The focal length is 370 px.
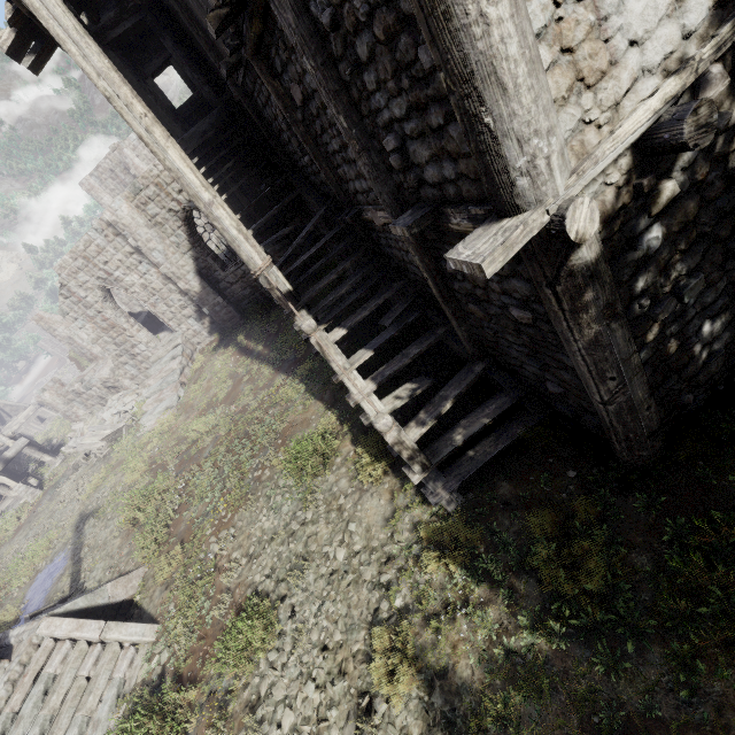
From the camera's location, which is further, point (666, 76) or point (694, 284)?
point (694, 284)

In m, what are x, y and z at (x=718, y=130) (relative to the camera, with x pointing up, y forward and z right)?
(1.87, 2.90, 2.77)

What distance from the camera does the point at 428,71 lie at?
281cm

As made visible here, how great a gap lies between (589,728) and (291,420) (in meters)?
8.49

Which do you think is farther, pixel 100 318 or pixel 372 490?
pixel 100 318

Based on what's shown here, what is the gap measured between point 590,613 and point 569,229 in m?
3.79

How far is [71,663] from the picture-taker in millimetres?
7191

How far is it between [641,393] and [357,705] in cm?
507

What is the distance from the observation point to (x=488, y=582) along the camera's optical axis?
4.62 m

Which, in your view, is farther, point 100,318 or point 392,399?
point 100,318

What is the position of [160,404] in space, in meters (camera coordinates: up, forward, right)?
(-1.88, 18.47, -10.42)

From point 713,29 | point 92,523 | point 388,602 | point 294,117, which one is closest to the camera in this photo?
point 713,29

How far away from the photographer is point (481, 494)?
5535 mm

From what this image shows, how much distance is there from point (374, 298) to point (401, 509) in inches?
155

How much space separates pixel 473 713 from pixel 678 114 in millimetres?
5773

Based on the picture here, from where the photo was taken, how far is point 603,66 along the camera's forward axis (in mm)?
2518

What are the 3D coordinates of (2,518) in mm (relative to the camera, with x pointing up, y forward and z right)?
(-8013, 19500, -19348)

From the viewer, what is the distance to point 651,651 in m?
3.35

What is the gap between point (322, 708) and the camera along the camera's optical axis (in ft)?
16.1

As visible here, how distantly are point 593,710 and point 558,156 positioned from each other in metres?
4.76

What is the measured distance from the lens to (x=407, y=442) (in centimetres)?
547

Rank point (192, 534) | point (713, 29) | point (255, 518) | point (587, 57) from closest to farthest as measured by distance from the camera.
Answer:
1. point (587, 57)
2. point (713, 29)
3. point (255, 518)
4. point (192, 534)

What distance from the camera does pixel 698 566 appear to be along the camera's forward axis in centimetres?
325
